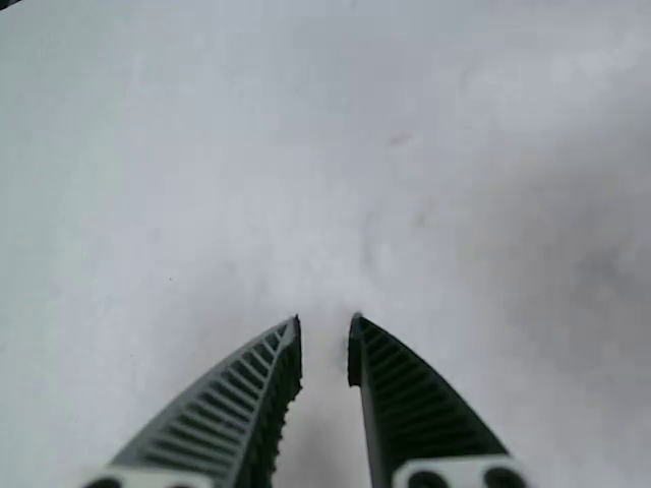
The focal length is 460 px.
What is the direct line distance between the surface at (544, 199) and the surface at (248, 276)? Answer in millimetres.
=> Looks like 114mm.
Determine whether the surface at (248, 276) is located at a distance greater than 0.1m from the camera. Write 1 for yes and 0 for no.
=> 1
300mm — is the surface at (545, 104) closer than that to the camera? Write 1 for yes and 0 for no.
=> 1
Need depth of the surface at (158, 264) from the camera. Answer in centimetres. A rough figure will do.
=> That's 21cm.
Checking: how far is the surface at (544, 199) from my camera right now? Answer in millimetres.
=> Around 155mm.
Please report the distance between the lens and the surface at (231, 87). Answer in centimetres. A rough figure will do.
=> Depth: 24cm.
